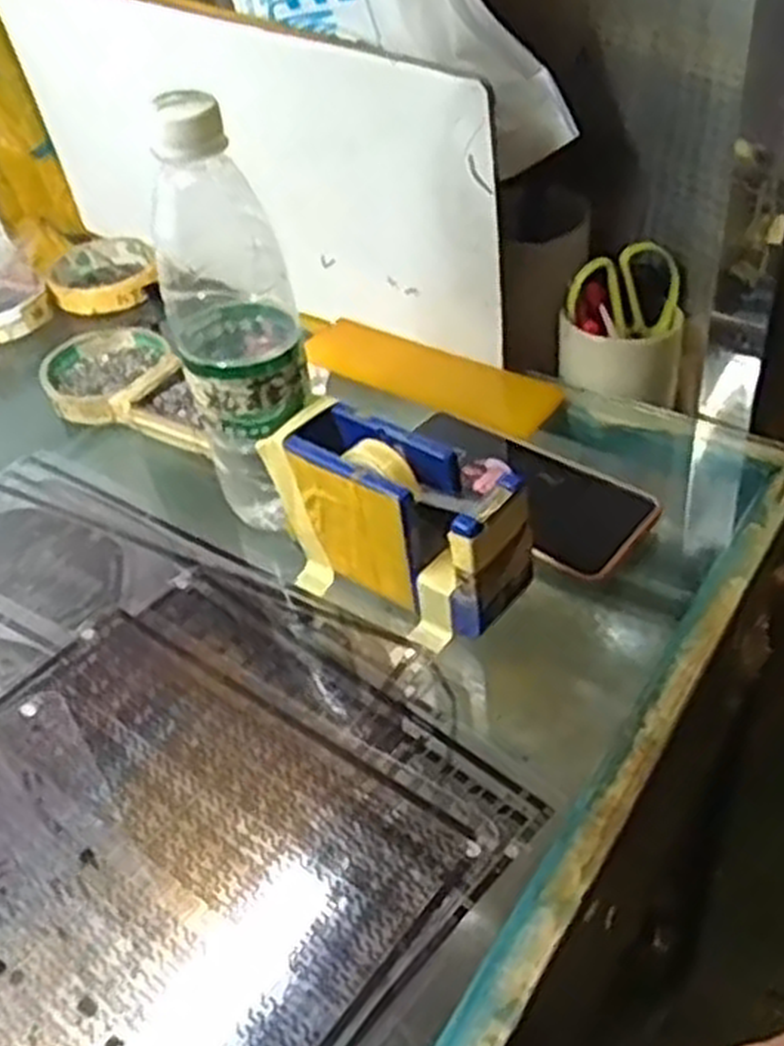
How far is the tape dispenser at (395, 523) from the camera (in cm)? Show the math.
Opposite edges: (257, 450), (533, 549)
Real span ≈ 14.8 cm
Apparent span = √((533 − 257)² + (549 − 450)²) = 293 px
Focal length ≈ 940 px
Distance = focal length × real span ÷ apparent span = 940 × 14.8 ÷ 293 = 47.5 cm
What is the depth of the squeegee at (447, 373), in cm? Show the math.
Opposite edges: (308, 342), (552, 416)
Real span ≈ 17.8 cm
Apparent span = √((552 − 308)² + (416 − 342)²) = 255 px
Distance = focal length × real span ÷ apparent span = 940 × 17.8 ÷ 255 = 65.6 cm
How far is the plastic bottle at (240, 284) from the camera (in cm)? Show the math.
Opposite edges: (168, 91), (285, 530)
Real span ≈ 23.2 cm
Apparent span = √((285 − 168)² + (530 − 91)²) = 454 px
Distance = focal length × real span ÷ apparent span = 940 × 23.2 ÷ 454 = 48.0 cm
